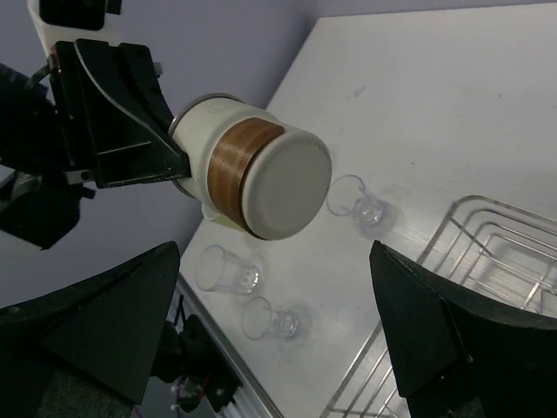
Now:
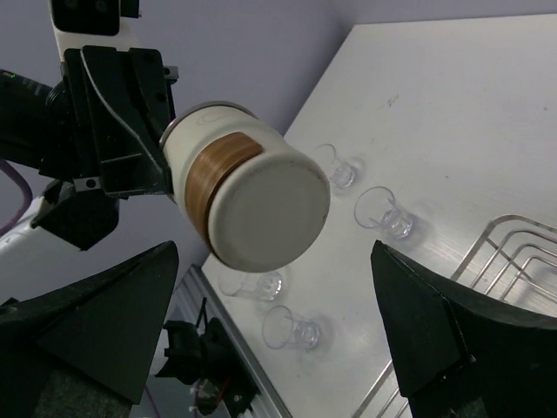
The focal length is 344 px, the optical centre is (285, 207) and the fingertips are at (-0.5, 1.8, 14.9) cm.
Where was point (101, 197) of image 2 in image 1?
[63, 193]
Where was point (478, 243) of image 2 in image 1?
[443, 224]
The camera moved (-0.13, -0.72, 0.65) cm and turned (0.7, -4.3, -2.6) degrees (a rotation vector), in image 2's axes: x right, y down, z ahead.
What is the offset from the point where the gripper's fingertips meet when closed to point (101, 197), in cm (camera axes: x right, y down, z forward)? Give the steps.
In image 1: (63, 193)
Lens distortion: small
With the camera's turn undone = (63, 193) rotated by (-0.7, 4.3, 2.6) degrees = (99, 189)
Disparity in y = 189 - 197 = -8 px, too small to triangulate
Depth: about 32.1 cm
Right of the camera: about -17.4 cm
Down from the camera: about -0.9 cm
Offset = (right, down, depth) - fingertips = (-17.4, -0.9, 32.1) - (-0.5, 1.8, 14.9) = (-16.9, -2.7, 17.2) cm
Between the fingers? no
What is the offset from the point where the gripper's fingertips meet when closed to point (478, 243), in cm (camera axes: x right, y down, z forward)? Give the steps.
In image 1: (443, 224)
Lens distortion: small
With the camera's turn undone = (443, 224) rotated by (-0.7, 4.3, 2.6) degrees = (474, 237)
Disparity in y = 237 - 243 = -6 px, too small to triangulate
Depth: about 32.9 cm
Right of the camera: about 18.7 cm
Down from the camera: about 3.5 cm
Offset = (right, down, depth) - fingertips = (18.7, 3.5, 32.9) - (-0.5, 1.8, 14.9) = (19.2, 1.7, 18.0) cm
Between the fingers? no
